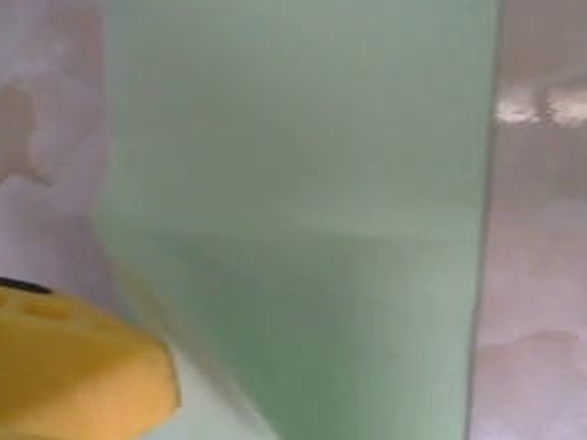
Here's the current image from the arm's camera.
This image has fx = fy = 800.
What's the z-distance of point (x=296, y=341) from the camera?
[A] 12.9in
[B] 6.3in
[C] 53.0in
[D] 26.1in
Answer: B
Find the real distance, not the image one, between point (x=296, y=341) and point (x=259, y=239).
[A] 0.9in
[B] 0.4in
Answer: A
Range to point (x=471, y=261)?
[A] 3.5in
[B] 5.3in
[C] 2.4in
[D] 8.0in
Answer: B
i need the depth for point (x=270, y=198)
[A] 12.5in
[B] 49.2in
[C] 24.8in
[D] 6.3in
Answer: D
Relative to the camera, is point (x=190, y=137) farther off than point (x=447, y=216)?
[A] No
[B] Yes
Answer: B
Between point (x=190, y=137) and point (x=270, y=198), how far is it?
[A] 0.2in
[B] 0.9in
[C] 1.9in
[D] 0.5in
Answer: B
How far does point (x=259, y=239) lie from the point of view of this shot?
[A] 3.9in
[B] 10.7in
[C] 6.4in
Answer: C
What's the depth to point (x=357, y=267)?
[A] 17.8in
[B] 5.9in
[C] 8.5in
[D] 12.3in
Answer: B
